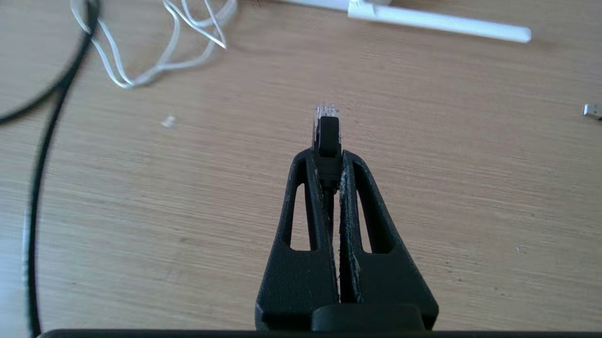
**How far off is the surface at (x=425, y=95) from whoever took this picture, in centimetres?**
Approx. 29.4cm.

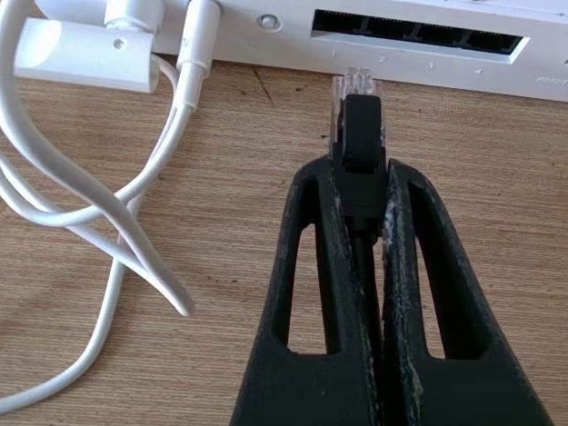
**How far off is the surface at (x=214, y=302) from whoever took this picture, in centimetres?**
Approx. 14.8cm.

